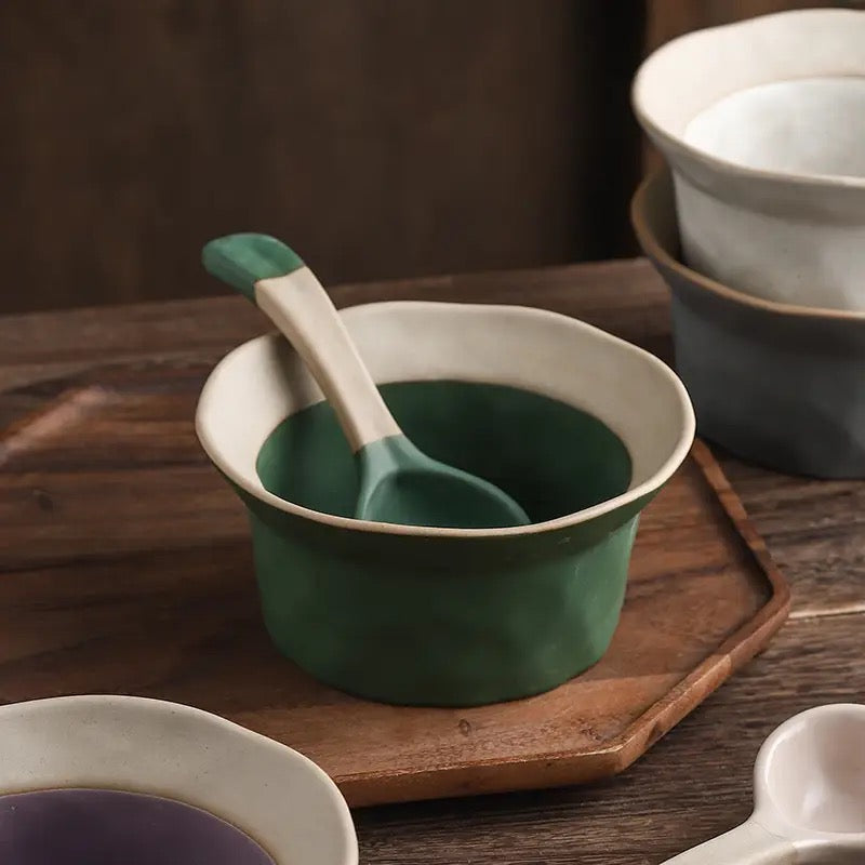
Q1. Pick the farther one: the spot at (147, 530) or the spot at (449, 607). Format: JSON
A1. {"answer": "spot at (147, 530)"}

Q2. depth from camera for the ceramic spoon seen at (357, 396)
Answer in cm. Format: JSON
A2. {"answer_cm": 55.9}

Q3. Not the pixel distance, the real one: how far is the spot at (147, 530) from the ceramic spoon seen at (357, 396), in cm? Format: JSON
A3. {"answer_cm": 8.1}

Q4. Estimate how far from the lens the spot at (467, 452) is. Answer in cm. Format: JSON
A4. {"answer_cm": 59.2}

